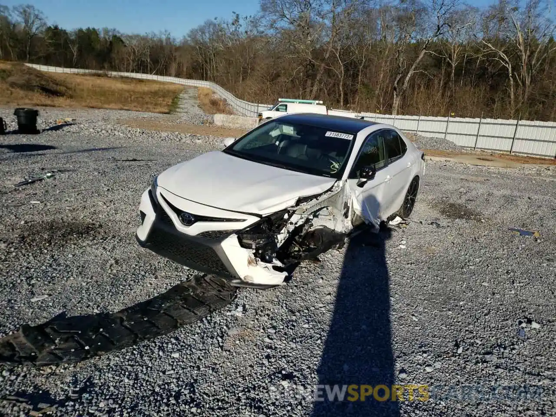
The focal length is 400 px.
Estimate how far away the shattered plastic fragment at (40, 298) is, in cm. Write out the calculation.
Opposite edges: (30, 300), (48, 295)
Physical span ≈ 17.2 cm
Span in pixels = √((48 - 30)² + (300 - 295)²) = 19 px
Depth = focal length · physical span / span in pixels = 400 · 17.2 / 19 = 362.1 cm
